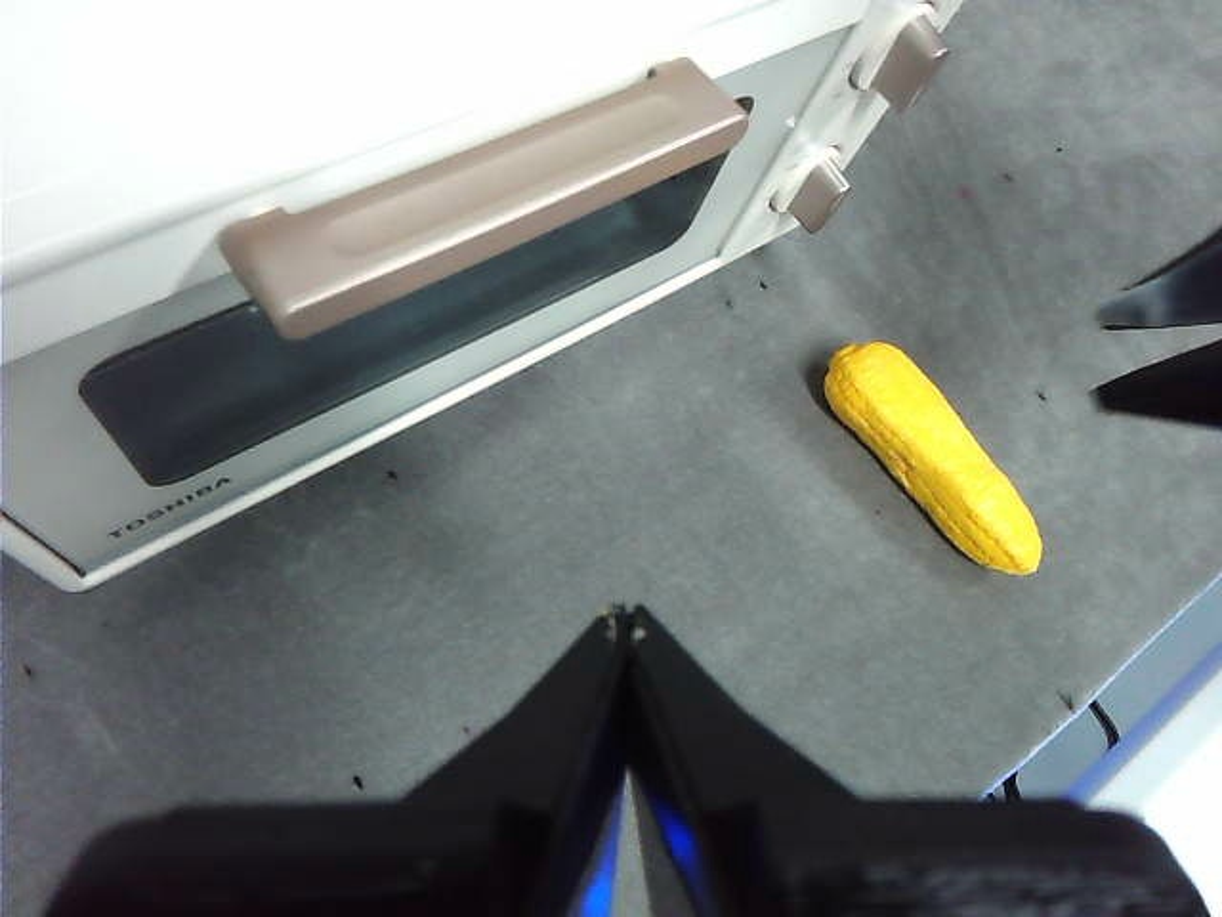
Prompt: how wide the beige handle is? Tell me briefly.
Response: Close to 1.0 inches.

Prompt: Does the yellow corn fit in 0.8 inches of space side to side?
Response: No.

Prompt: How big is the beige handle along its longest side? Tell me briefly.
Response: Looks like 5.2 inches.

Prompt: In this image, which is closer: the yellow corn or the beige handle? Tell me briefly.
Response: Looks like the beige handle.

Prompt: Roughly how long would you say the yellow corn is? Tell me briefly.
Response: close to 5.4 inches

